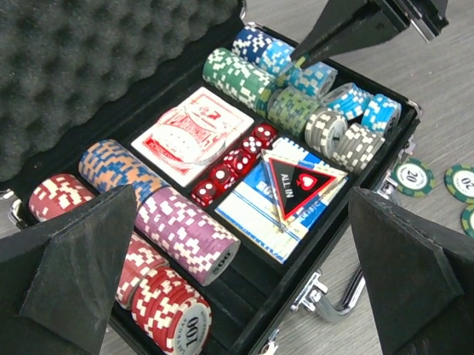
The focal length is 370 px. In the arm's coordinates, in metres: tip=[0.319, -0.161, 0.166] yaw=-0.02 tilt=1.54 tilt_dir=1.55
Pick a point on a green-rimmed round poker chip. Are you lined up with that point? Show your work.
Green-rimmed round poker chip: at (412, 175)
Going straight down, the gripper lands at: (245, 295)
Error right in the image: about 0.150 m
Error up in the image: about 0.108 m
Image right, in the arm's axes = (cos(yaw), sin(yaw)) = (cos(-0.02), sin(-0.02)) = (1.000, -0.020)
Image up, in the arm's axes = (-sin(yaw), cos(yaw)) = (0.020, 1.000)
Move = error right * image right + error up * image up = 0.150 * (1.000, -0.020) + 0.108 * (0.020, 1.000) = (0.152, 0.105) m
Target = tip + move = (0.319, -0.161) + (0.152, 0.105) = (0.471, -0.056) m
Distance to move = sqrt(0.152^2 + 0.105^2) = 0.185 m
Lined up (within 0.02 m)? 0.185 >= 0.02, so no
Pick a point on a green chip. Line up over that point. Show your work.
Green chip: at (467, 182)
Going straight down, the gripper lands at: (245, 295)
Error right in the image: about 0.198 m
Error up in the image: about 0.101 m
Image right, in the arm's axes = (cos(yaw), sin(yaw)) = (cos(-0.02), sin(-0.02)) = (1.000, -0.020)
Image up, in the arm's axes = (-sin(yaw), cos(yaw)) = (0.020, 1.000)
Move = error right * image right + error up * image up = 0.198 * (1.000, -0.020) + 0.101 * (0.020, 1.000) = (0.200, 0.097) m
Target = tip + move = (0.319, -0.161) + (0.200, 0.097) = (0.519, -0.064) m
Distance to move = sqrt(0.200^2 + 0.097^2) = 0.222 m
Lined up to begin with (within 0.02 m)? 0.222 >= 0.02, so no
